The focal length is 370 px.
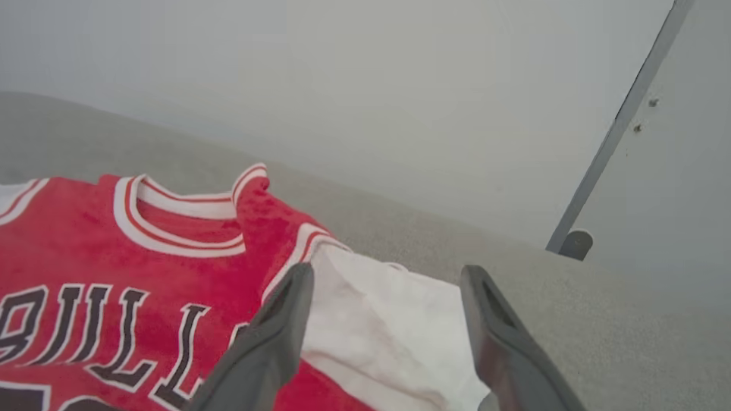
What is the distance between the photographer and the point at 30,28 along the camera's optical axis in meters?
0.80

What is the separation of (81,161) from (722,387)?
565 mm

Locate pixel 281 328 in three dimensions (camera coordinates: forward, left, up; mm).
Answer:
(82, 19, -28)

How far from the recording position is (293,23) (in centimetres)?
57.4

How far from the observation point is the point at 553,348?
0.24 m

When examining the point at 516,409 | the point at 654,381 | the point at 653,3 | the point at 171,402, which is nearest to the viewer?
the point at 516,409

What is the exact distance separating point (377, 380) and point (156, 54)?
2.416 feet

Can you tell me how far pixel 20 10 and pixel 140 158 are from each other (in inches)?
27.94

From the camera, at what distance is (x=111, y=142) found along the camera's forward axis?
407 millimetres

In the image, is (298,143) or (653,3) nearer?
(653,3)

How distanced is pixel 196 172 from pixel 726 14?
24.70 inches

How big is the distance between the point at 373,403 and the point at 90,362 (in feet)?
0.48

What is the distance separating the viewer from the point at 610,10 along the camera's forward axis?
0.42 m

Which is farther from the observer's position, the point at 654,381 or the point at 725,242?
the point at 725,242

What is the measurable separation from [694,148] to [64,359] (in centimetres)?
70.8

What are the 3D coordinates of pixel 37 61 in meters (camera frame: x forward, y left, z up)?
(0.839, 0.705, 0.310)

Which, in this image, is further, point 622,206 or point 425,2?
point 622,206

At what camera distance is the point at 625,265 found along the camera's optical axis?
1.999 ft

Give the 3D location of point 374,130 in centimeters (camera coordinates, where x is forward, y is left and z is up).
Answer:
(60.5, -1.6, 11.9)

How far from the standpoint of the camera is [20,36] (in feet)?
2.70

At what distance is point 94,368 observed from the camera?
18.3cm

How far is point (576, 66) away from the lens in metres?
0.46

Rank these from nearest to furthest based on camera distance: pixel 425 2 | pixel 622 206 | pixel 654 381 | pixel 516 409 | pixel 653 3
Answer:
pixel 516 409 → pixel 654 381 → pixel 653 3 → pixel 425 2 → pixel 622 206
